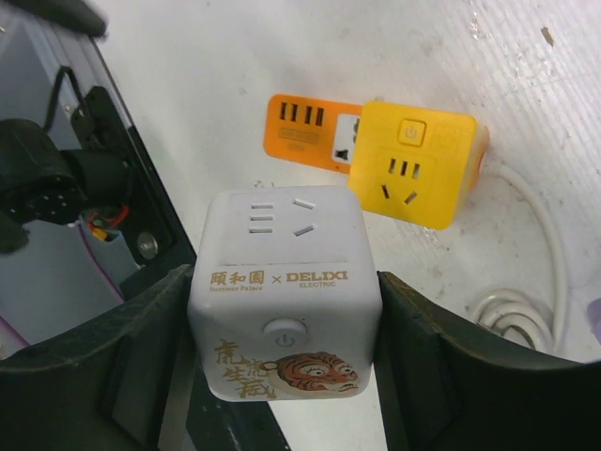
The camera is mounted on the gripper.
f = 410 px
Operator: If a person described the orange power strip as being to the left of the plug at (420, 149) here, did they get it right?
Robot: yes
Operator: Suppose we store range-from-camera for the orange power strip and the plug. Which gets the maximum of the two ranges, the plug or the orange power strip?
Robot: the orange power strip
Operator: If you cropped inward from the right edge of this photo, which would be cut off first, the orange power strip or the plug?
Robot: the plug
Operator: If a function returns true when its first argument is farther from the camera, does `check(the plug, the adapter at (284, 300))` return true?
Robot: yes
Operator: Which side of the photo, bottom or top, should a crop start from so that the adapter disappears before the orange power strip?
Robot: bottom
